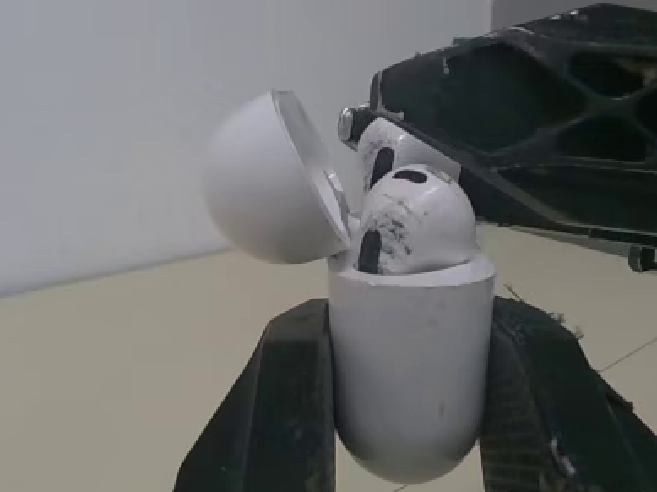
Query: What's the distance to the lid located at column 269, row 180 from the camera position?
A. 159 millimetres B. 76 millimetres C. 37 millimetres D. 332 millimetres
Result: B
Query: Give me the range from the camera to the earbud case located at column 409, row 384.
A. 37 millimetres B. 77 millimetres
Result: B
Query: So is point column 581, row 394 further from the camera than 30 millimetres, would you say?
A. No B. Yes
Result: B
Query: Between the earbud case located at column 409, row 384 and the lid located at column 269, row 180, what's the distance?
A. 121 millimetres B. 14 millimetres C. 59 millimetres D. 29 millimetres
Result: D
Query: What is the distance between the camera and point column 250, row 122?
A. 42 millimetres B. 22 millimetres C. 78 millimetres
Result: C
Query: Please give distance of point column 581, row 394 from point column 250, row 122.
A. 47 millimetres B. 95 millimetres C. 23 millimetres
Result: A
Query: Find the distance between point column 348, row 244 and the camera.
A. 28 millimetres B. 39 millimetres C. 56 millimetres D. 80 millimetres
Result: D
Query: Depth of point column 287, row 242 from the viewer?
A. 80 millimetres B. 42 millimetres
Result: A
